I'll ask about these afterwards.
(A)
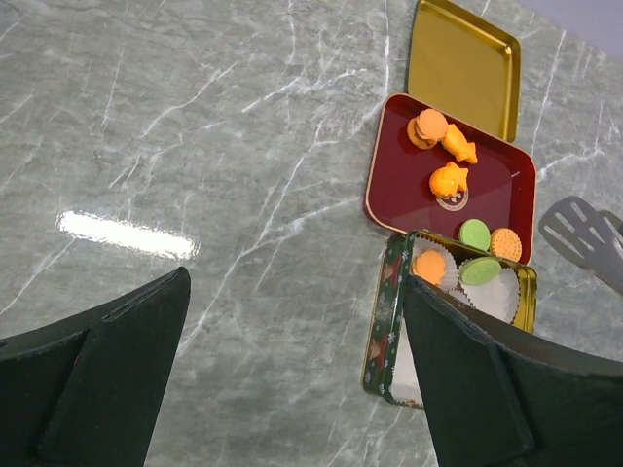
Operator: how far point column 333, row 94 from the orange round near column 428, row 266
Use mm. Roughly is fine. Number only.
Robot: 222
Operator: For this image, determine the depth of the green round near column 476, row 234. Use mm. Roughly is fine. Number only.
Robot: 460
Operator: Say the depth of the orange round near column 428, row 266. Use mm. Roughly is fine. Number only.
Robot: 418
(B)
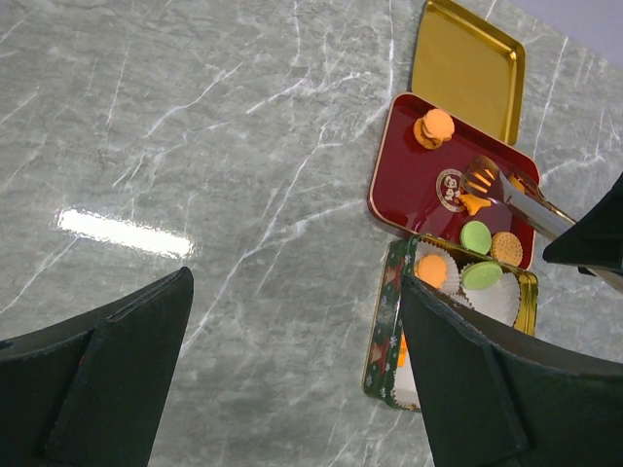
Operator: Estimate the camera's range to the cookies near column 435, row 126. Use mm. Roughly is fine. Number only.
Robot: 447
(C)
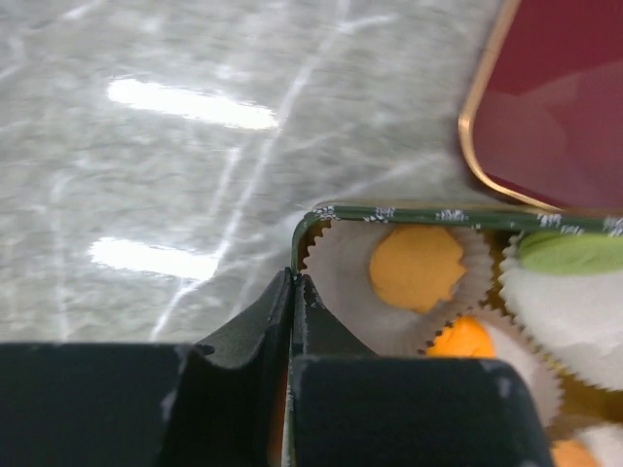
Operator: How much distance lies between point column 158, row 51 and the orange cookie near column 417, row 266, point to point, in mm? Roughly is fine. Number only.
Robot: 149
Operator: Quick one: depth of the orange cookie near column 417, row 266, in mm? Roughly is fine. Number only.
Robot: 167
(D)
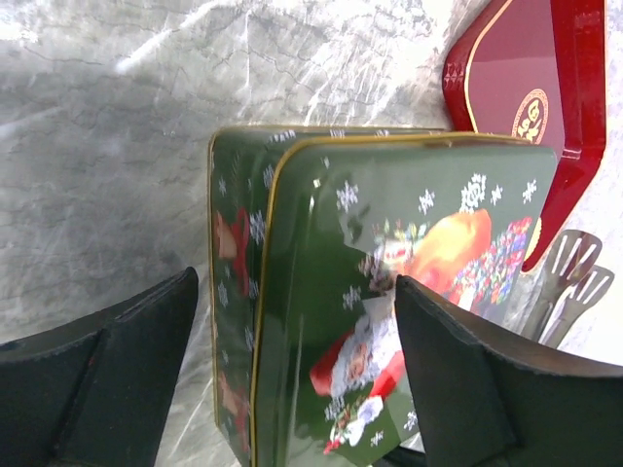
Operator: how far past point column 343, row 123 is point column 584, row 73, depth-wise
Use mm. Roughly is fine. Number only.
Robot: 132
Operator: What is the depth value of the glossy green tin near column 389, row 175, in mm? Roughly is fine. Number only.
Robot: 129
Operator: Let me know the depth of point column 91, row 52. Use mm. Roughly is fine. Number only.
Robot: 126
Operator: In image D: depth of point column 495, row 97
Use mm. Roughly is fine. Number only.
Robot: 269
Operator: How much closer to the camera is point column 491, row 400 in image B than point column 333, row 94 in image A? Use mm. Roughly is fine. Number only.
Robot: 364
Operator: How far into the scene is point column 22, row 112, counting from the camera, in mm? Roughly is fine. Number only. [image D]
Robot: 120
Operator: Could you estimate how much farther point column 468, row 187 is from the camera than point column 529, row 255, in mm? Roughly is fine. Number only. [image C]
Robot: 31
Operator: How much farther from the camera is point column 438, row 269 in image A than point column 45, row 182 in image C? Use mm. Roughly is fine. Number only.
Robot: 247
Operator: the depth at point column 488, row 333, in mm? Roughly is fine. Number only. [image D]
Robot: 88
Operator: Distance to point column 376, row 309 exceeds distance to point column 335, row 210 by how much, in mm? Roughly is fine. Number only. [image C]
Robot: 38
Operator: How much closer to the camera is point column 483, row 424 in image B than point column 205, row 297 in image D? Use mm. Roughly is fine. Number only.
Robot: 104
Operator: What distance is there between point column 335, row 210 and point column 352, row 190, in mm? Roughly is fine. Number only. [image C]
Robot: 53
